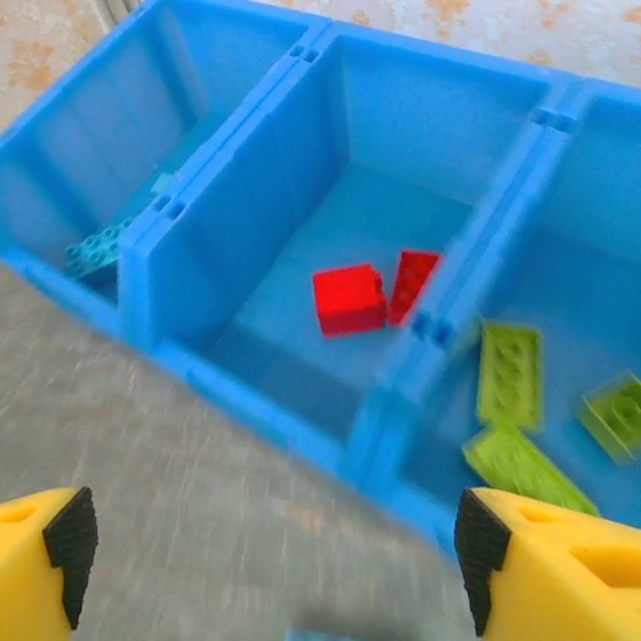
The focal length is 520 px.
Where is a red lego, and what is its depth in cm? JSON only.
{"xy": [350, 297], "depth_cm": 32.5}
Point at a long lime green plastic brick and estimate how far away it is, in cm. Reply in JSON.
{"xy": [510, 367], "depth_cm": 29.9}
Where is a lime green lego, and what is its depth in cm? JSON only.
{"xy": [622, 414], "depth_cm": 27.8}
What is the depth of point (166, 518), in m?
0.316
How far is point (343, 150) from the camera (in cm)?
39.8
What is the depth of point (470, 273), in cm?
23.1
